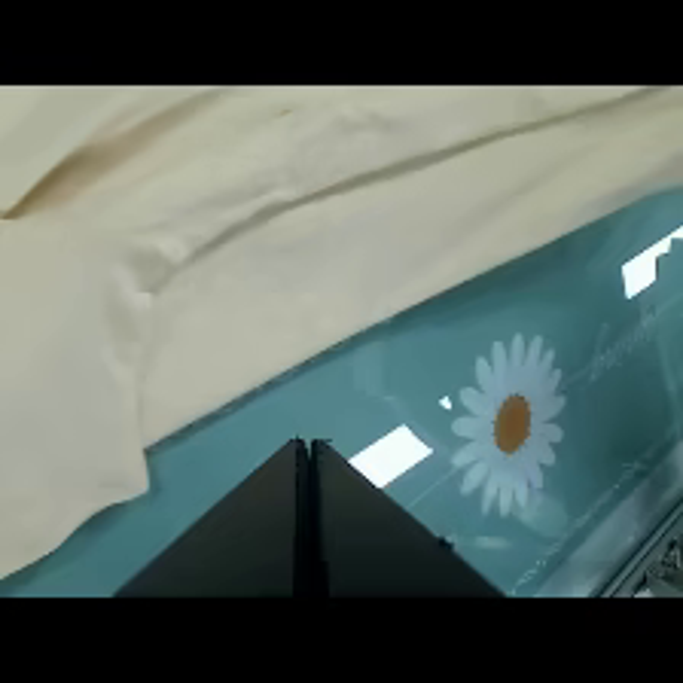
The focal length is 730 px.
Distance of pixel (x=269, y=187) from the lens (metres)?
0.334 m
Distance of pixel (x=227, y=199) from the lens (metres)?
0.320 m
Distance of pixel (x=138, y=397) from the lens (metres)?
0.305 m
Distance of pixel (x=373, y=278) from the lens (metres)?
0.384 m
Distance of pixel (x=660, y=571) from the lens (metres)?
0.598 m
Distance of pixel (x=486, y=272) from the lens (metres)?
0.444 m
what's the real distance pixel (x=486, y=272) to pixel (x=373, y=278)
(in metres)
0.095 m
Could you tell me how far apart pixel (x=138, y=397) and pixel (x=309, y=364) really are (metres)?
0.092 m
